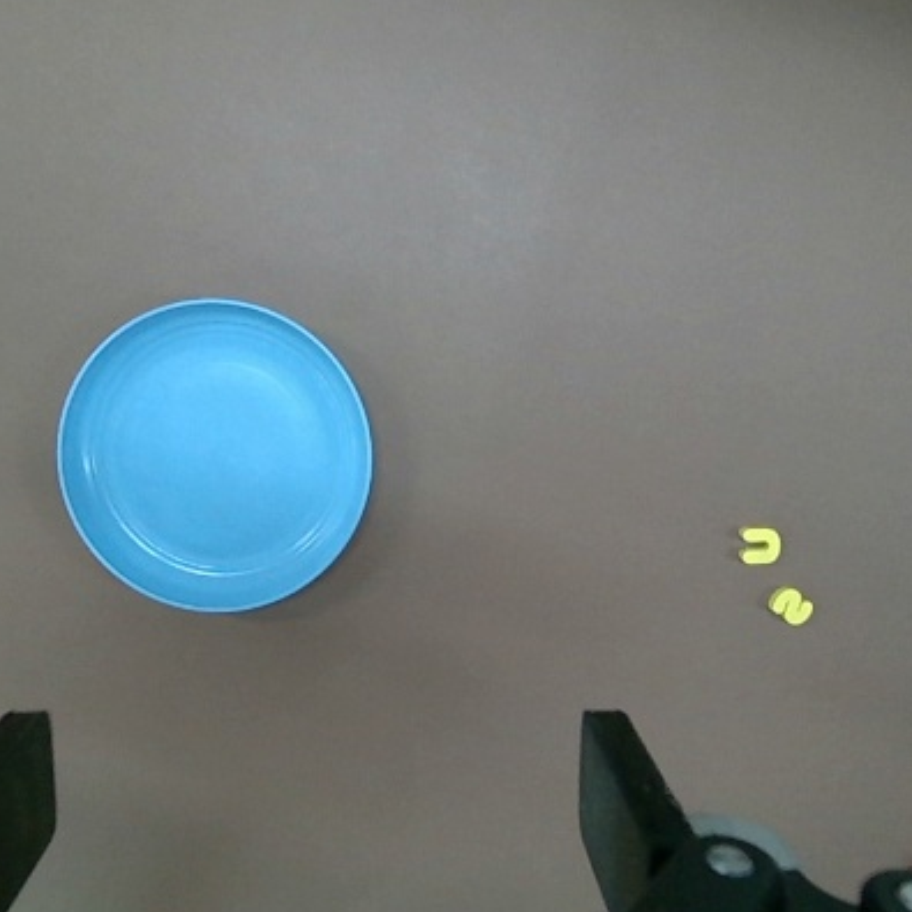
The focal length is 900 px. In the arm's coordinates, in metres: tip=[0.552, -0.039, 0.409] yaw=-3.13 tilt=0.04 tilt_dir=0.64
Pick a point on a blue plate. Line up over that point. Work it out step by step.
Blue plate: pixel (213, 439)
Spot straight below the gripper: (380, 416)
Offset right in the picture ≈ -0.107 m
Offset up in the picture ≈ -0.013 m
Picture right, in the arm's axes = (cos(yaw), sin(yaw)) = (cos(-3.13), sin(-3.13)) = (-1.000, -0.012)
Picture up, in the arm's axes = (-sin(yaw), cos(yaw)) = (0.012, -1.000)
Move = offset right × picture right + offset up × picture up = -0.107 × (-1.000, -0.012) + (-0.013) × (0.012, -1.000) = (0.107, 0.014) m
New position = tip + move = (0.552, -0.039) + (0.107, 0.014) = (0.659, -0.025) m
Distance to move = √(0.107² + 0.014²) = 0.108 m
Lined up already (within 0.02 m)? 0.108 ≥ 0.02, so no
